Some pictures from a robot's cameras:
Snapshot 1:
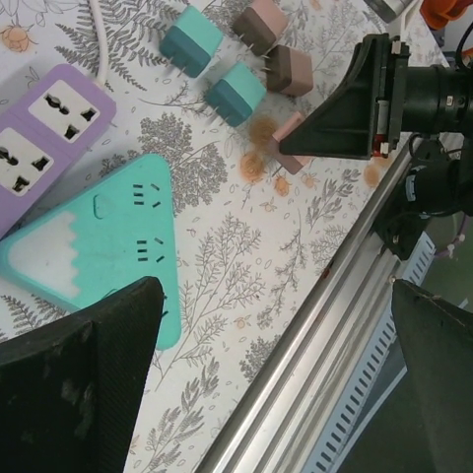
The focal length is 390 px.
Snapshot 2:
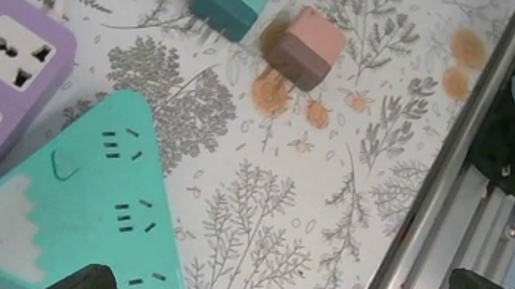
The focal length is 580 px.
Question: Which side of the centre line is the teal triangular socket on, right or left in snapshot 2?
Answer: left

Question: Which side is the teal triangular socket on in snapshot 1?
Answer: left

